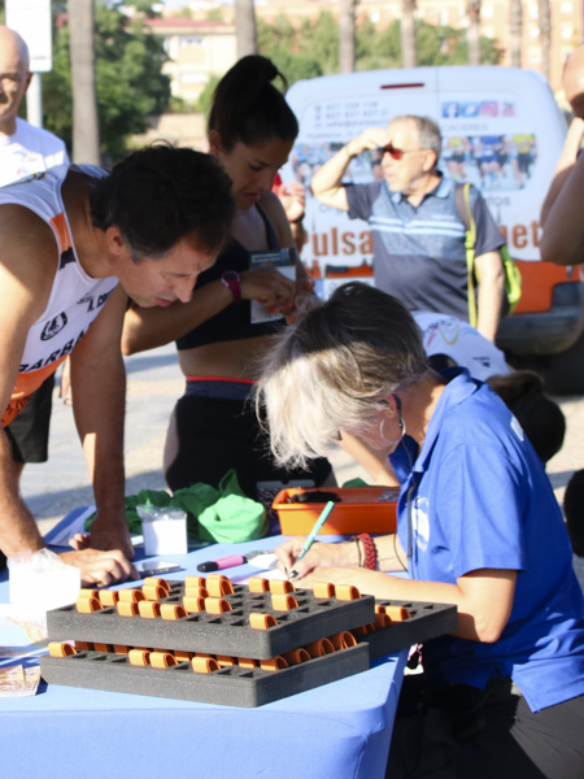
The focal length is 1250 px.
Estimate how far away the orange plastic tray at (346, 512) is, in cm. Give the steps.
Endpoints: (272, 508), (397, 505)
Actual size ≈ 27.6 cm
Size in pixels = √((397 − 272)² + (508 − 505)²) = 125 px
Depth = focal length × actual size ÷ size in pixels = 1250 × 27.6 ÷ 125 = 276.0 cm
